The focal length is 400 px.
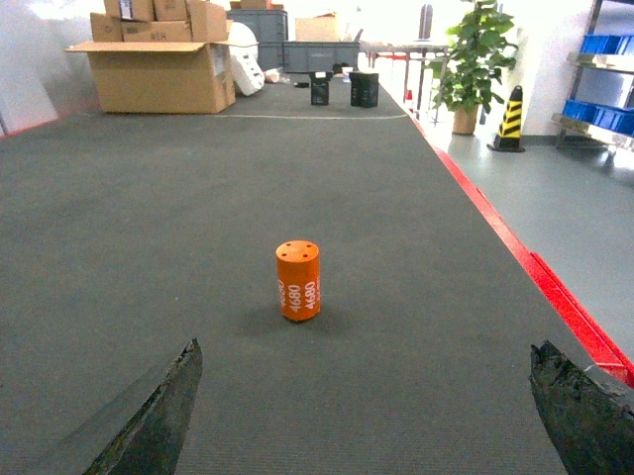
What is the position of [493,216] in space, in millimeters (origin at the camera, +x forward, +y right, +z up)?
(680, 295, 55)

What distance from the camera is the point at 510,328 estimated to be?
42.4 centimetres

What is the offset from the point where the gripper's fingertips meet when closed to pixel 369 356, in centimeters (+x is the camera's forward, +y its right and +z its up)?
(28.5, 3.6, -8.3)

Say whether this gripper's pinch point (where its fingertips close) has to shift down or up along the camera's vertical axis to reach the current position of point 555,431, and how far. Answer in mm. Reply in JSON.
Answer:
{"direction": "down", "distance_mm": 20}

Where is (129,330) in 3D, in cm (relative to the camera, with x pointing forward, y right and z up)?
(42.2, -20.6, -8.8)

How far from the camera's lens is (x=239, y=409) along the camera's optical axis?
33.3cm

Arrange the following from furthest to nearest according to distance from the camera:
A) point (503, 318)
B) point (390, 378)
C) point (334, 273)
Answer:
point (334, 273)
point (503, 318)
point (390, 378)

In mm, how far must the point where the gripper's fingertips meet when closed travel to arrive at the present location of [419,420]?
262

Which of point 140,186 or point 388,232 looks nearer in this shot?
point 388,232

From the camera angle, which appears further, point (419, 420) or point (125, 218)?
point (125, 218)

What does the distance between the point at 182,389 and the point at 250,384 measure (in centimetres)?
28.7

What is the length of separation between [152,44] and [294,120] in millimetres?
548

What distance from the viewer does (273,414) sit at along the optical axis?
32.9 cm

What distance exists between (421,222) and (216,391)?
1.467 ft

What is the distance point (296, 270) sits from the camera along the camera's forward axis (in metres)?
0.398

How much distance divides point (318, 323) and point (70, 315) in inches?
10.92

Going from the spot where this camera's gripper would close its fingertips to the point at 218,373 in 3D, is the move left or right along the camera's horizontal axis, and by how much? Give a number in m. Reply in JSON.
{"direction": "left", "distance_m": 0.105}

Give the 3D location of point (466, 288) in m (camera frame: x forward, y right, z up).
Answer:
(0.492, 0.178, -0.050)

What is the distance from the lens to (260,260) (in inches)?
21.56

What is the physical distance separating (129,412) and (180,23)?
5.322 feet

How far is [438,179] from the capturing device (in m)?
0.862

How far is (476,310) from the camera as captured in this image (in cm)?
45.2

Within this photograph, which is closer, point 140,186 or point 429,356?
point 429,356

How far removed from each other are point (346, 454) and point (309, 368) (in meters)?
0.091

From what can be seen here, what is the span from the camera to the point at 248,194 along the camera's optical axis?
78.0cm

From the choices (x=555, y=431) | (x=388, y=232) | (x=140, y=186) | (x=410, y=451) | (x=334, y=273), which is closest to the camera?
(x=555, y=431)

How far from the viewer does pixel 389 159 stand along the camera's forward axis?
984mm
